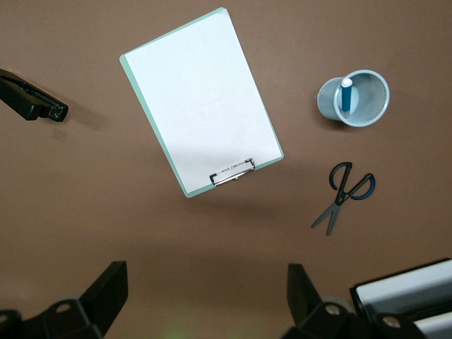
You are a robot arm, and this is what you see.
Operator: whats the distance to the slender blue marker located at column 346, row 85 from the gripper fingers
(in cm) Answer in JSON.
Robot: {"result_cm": 37.2}
